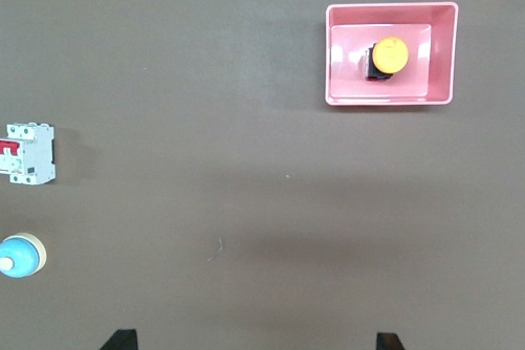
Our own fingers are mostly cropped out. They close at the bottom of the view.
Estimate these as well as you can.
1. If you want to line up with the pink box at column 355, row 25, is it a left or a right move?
My answer: right.
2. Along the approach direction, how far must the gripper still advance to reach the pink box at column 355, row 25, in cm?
Approx. 37.1 cm.
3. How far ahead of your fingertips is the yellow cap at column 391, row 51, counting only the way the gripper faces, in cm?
Around 29.9 cm to go.
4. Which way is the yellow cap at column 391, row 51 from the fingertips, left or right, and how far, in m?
My estimate is 0.127 m to the right.
